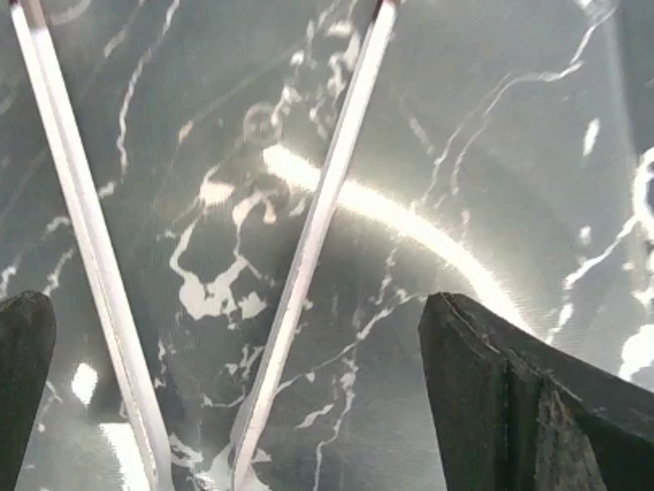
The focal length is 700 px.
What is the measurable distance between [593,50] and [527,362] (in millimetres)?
133

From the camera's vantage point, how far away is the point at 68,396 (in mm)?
196

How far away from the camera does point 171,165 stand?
0.20 metres

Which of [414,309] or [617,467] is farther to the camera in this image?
[414,309]

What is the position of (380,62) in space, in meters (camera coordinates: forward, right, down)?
(0.202, 0.015, -0.053)

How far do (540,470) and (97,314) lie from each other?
0.461ft

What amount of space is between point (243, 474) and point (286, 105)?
0.10 meters

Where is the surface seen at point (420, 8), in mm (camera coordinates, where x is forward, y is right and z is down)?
(203, 27, -68)

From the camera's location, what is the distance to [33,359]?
13.6 centimetres

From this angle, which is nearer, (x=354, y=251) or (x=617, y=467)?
(x=617, y=467)

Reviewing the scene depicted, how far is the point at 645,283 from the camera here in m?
0.20

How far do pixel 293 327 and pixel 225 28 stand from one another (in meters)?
0.09

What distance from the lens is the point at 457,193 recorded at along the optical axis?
0.20 metres

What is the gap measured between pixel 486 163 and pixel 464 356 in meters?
0.09

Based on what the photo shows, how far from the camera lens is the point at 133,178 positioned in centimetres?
19.8

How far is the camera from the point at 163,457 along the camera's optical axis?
0.646 feet

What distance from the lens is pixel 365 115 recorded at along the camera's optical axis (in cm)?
20.1

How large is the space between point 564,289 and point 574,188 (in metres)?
0.03

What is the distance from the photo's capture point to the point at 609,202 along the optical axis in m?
0.20

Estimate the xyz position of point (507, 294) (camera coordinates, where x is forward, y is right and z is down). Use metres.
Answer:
(0.202, 0.050, 0.014)
